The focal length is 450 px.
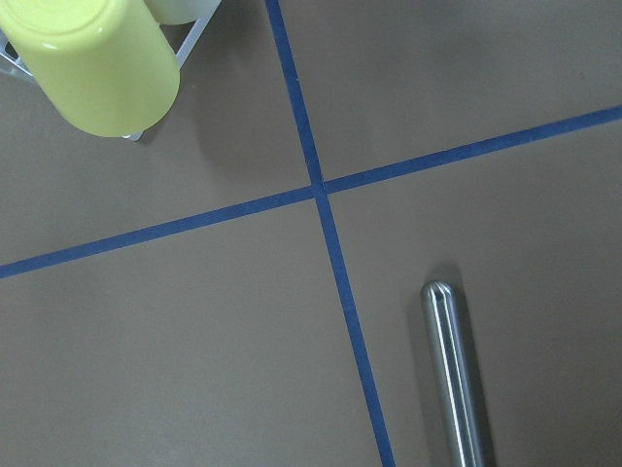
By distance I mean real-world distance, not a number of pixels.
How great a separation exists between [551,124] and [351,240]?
168 mm

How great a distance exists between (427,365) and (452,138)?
171 mm

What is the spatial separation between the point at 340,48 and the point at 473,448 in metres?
0.31

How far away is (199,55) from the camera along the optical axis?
341 millimetres

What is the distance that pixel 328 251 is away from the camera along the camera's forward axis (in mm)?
344

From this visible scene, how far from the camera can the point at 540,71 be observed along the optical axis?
0.33 metres

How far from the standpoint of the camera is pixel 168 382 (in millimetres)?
358

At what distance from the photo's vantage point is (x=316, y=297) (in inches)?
13.63

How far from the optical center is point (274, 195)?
0.34 metres

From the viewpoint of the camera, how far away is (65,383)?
1.192 feet

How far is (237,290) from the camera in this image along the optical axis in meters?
0.35

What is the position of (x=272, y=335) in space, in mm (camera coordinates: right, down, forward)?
(-30, 77, 350)

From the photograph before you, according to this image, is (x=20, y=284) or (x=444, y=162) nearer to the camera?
(x=444, y=162)

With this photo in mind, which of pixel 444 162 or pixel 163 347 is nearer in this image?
pixel 444 162

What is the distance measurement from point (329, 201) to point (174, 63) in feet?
0.47

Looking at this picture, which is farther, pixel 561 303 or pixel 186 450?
pixel 186 450

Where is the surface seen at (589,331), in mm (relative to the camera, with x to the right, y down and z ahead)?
(206, 71, 334)

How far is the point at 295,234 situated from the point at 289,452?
0.562 ft

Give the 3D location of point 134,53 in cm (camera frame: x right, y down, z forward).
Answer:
(-8.4, -8.7, 21.4)

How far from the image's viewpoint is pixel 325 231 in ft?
1.12

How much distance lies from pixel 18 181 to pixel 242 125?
0.604 ft
